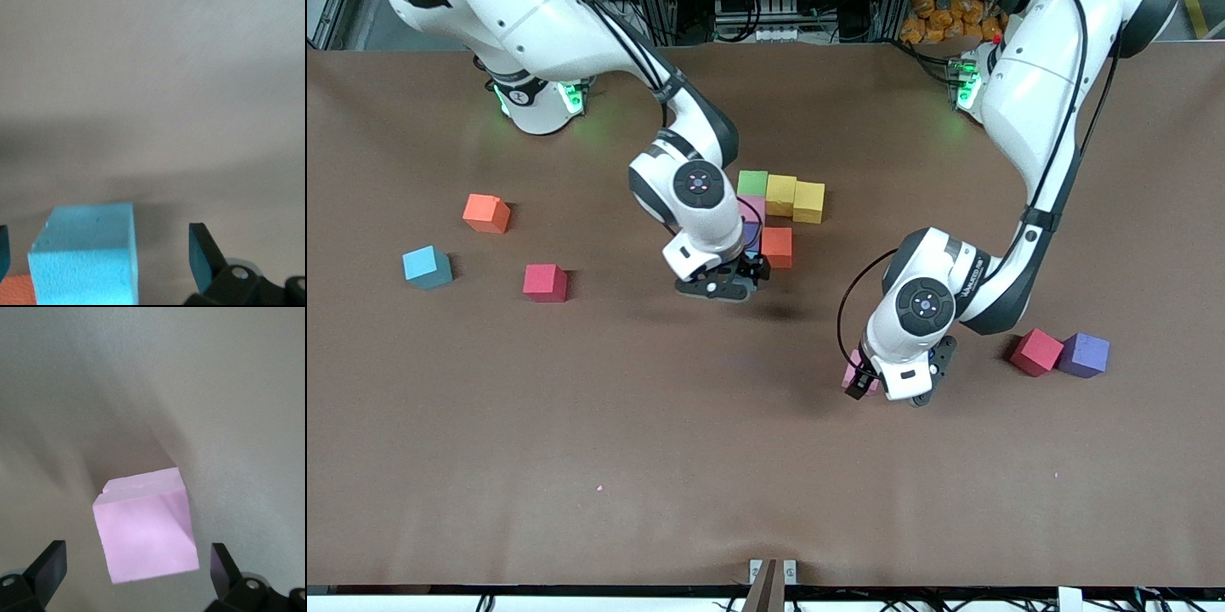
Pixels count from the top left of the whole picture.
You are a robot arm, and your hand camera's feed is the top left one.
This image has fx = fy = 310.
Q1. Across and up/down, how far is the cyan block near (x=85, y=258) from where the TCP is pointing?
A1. 0.8 centimetres left, 1.8 centimetres down

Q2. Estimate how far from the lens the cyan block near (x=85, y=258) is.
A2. 16.6 centimetres

